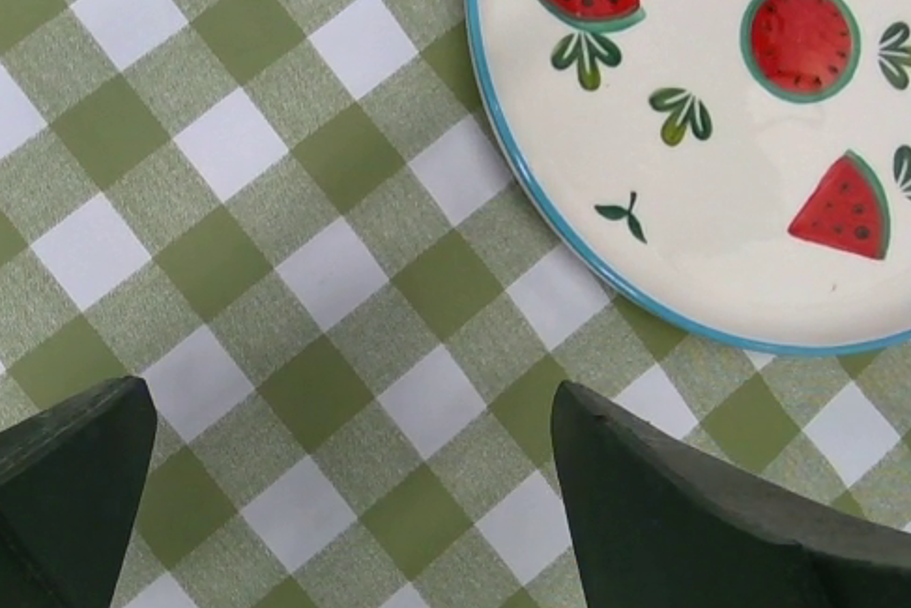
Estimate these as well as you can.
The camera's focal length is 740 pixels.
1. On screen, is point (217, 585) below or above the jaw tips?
below
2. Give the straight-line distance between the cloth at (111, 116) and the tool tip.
11.6 cm
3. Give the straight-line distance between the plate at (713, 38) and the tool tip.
16.7 cm
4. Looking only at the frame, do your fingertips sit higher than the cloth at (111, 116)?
no
